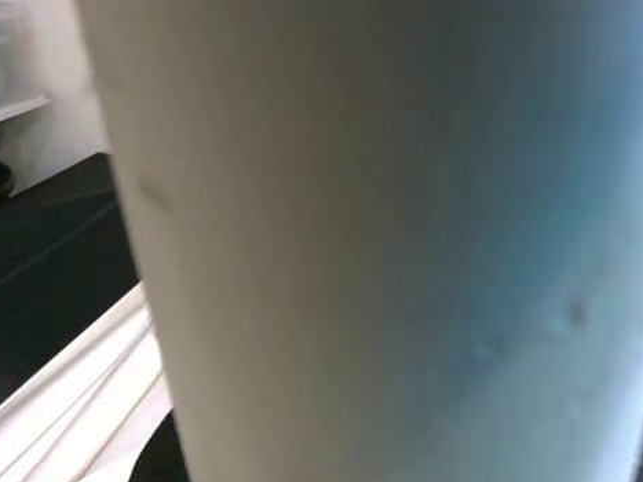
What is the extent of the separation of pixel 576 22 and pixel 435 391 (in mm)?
33

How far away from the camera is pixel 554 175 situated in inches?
1.84

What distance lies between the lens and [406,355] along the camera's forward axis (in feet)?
0.17

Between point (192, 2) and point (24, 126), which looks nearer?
point (192, 2)

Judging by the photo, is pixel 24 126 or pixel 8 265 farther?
pixel 24 126

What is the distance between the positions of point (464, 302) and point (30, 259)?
0.68 metres

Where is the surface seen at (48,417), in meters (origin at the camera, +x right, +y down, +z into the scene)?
(-0.179, 0.117, 0.366)

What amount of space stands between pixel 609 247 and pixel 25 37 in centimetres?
92.4

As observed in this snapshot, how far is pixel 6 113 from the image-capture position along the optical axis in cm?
78.5

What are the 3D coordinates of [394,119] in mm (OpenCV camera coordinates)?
(6, -10, 45)

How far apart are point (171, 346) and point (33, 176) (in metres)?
1.00

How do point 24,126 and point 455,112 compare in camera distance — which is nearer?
point 455,112

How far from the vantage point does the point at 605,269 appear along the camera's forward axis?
0.05 meters

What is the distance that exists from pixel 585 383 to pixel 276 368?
0.098 ft

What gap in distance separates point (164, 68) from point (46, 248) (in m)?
0.68

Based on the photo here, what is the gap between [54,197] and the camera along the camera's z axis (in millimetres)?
769

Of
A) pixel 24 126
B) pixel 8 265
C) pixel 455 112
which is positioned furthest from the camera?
pixel 24 126

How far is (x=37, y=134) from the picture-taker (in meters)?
0.89

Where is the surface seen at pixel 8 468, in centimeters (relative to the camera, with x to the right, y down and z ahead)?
(-19.1, 13.9, 33.8)

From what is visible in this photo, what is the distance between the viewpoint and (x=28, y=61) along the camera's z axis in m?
0.82

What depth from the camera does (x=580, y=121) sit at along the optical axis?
0.150 feet

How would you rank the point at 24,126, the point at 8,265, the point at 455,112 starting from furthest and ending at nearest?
the point at 24,126 → the point at 8,265 → the point at 455,112

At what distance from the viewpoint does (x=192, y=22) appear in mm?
46
